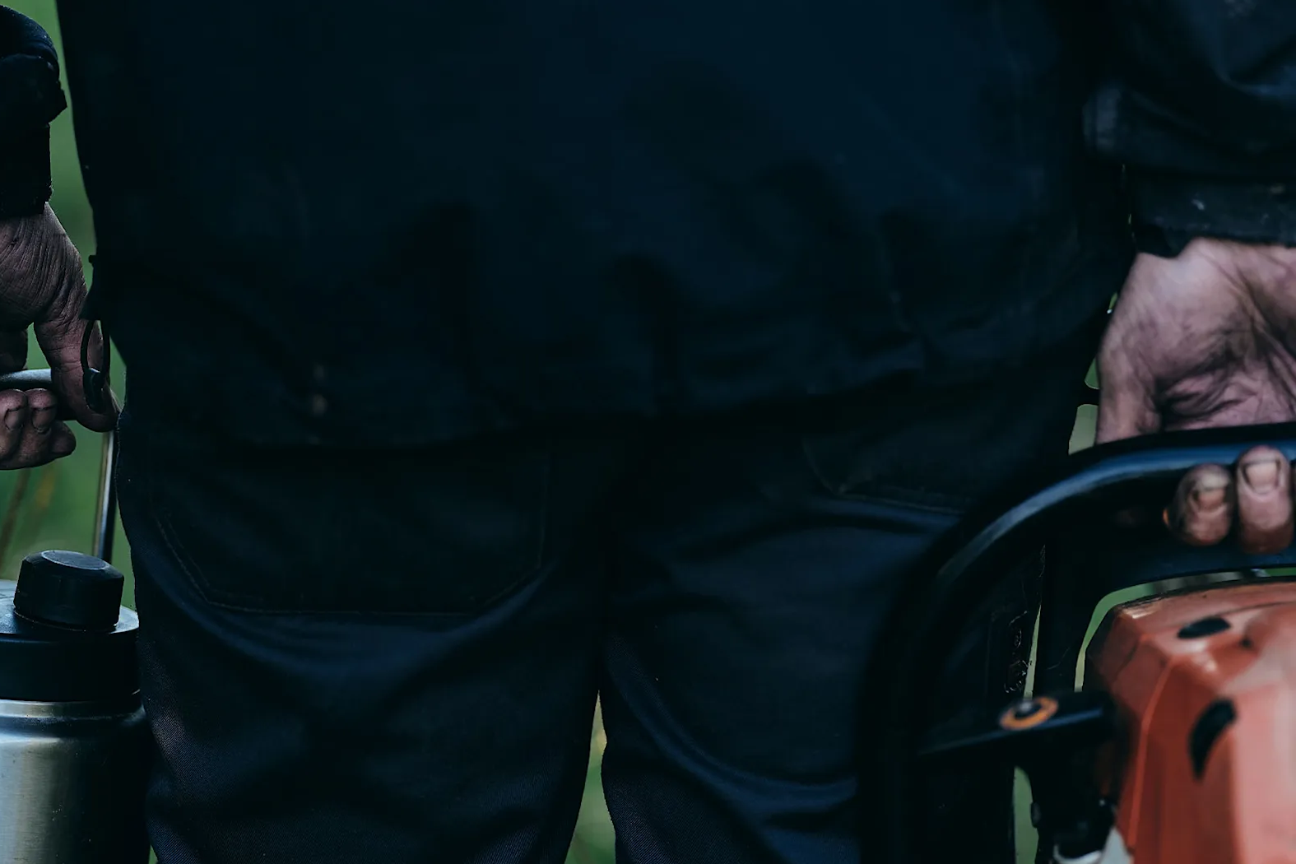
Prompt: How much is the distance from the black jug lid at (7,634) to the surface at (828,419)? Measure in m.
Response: My estimate is 0.38 m.

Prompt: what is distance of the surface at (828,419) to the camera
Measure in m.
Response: That's 1.26 m.

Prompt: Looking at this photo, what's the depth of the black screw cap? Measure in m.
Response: It's about 1.44 m away.

